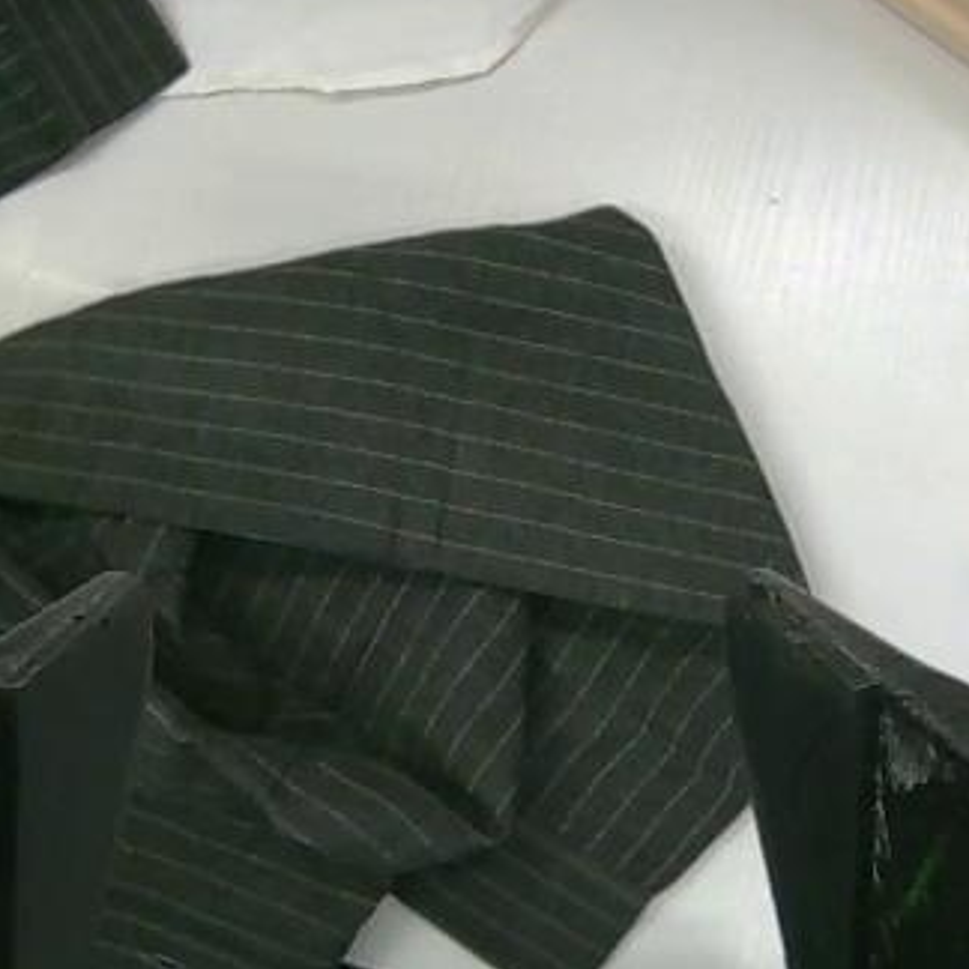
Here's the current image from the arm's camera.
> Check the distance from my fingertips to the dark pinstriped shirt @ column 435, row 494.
It measures 235 mm.
